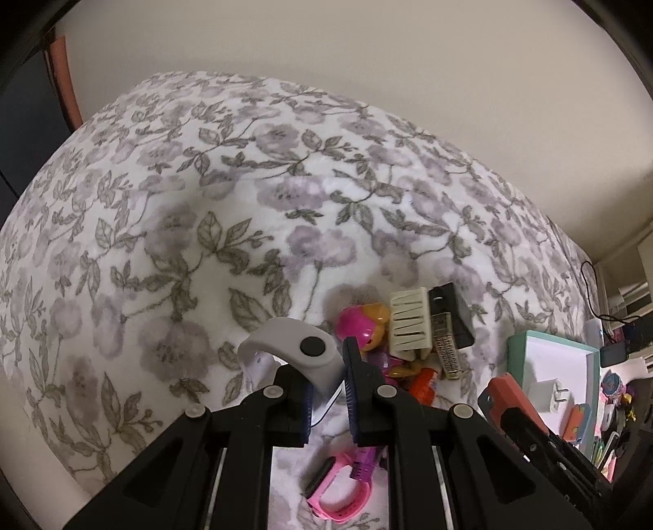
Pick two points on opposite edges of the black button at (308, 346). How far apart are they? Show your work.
Real size ≈ 1.0 cm
Edges: (299, 346), (325, 346)
Size in pixels = 325 − 299 = 26 px
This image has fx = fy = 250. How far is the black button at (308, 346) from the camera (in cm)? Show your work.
Depth = focal length × real size ÷ size in pixels = 250 × 1.0 ÷ 26 = 9.6 cm
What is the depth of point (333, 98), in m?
0.361
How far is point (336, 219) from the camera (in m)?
0.251
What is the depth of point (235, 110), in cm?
30.9
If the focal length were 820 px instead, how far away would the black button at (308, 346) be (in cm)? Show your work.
Depth = focal length × real size ÷ size in pixels = 820 × 1.0 ÷ 26 = 31.5 cm
